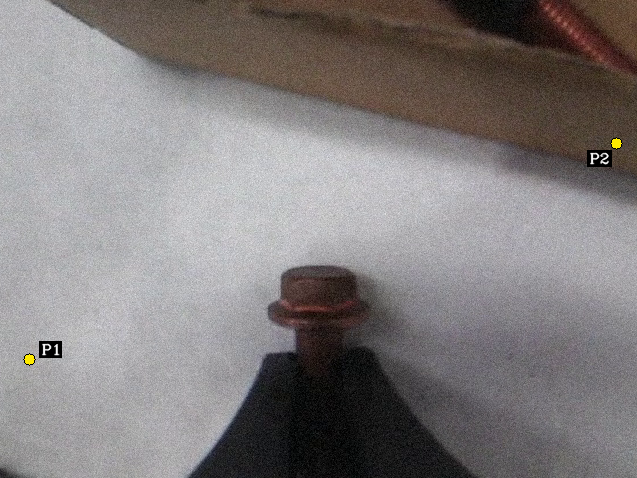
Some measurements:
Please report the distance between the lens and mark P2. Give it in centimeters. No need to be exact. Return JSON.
{"value_cm": 10}

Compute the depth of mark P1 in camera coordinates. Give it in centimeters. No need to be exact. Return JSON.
{"value_cm": 13}

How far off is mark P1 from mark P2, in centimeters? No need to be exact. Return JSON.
{"value_cm": 13}

